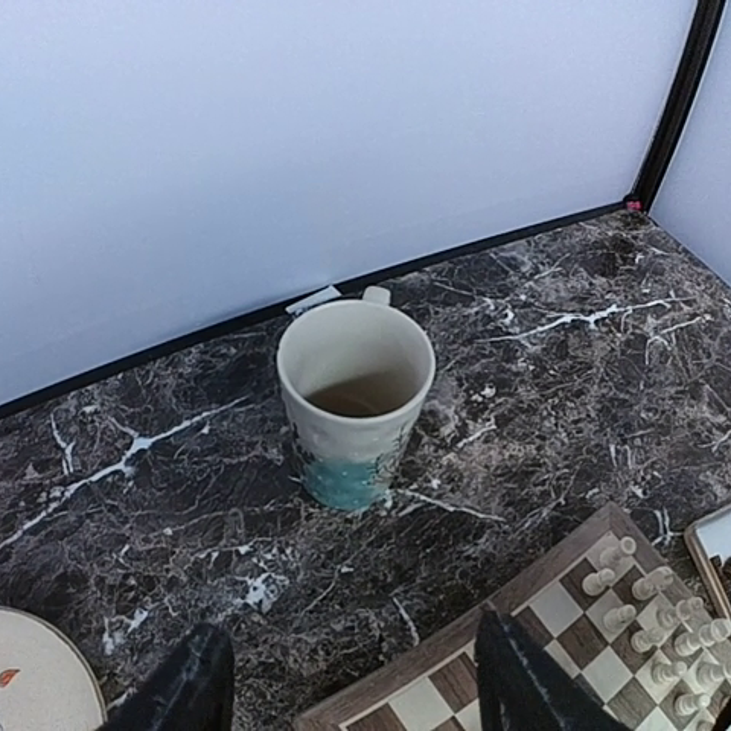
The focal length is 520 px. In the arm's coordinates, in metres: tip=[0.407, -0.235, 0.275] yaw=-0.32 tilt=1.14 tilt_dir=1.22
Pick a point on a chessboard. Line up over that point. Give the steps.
Chessboard: at (425, 692)
Going straight down, the gripper lands at: (332, 715)
Gap right in the image ≈ 0.058 m
Gap up in the image ≈ 0.014 m
Image right, in the arm's axes = (cos(yaw), sin(yaw)) = (cos(-0.32), sin(-0.32)) = (0.949, -0.315)
Image up, in the arm's axes = (-sin(yaw), cos(yaw)) = (0.315, 0.949)
Move = gap right × image right + gap up × image up = 0.058 × (0.949, -0.315) + 0.014 × (0.315, 0.949) = (0.059, -0.005) m
New position = tip + move = (0.407, -0.235) + (0.059, -0.005) = (0.466, -0.240) m
Distance to move = √(0.059² + (-0.005)²) = 0.059 m
Already lined up (within 0.02 m)? 0.059 ≥ 0.02, so no
